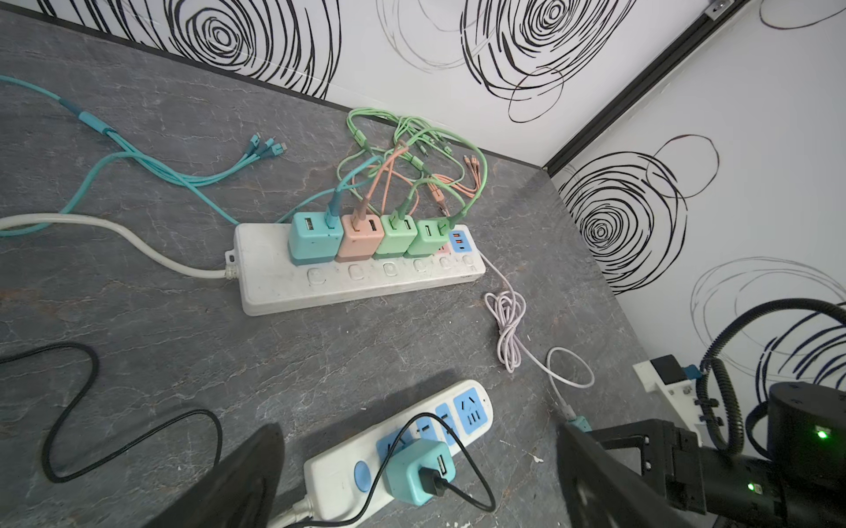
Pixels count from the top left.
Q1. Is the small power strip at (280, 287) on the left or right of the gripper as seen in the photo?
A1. The small power strip at (280, 287)? left.

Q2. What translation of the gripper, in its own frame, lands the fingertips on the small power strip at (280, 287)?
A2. Move the gripper 4.9 in to the left, 1.8 in down and 6.5 in forward.

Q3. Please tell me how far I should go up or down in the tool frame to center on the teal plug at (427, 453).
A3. The gripper's vertical error to the teal plug at (427, 453), expressed in its own frame, is 4.9 in down.

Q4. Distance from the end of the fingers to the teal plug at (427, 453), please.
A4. It measures 5.7 in.

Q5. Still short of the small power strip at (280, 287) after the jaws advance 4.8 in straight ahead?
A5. Yes.

